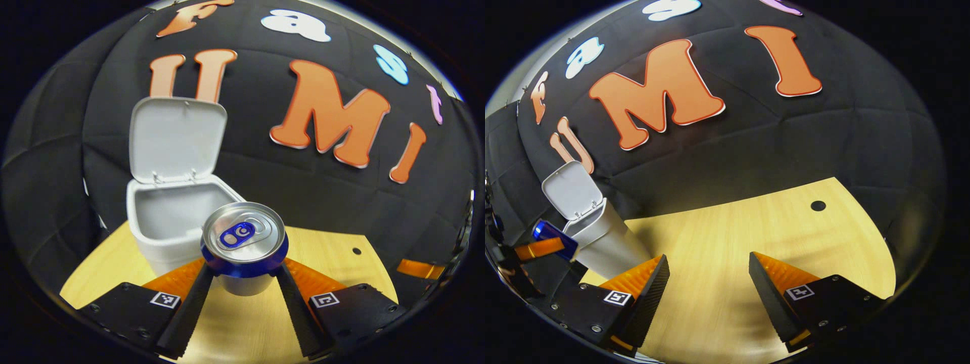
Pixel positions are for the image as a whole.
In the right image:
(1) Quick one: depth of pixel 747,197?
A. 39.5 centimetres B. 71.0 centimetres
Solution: B.
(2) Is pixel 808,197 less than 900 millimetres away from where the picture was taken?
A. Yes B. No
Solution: A.
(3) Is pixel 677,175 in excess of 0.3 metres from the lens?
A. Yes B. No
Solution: A.
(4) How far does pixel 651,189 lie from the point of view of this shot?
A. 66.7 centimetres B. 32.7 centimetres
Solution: A.
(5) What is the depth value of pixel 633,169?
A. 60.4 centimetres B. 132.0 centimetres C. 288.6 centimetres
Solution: A.
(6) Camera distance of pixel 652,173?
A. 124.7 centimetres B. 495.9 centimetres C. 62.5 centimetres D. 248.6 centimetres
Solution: C.
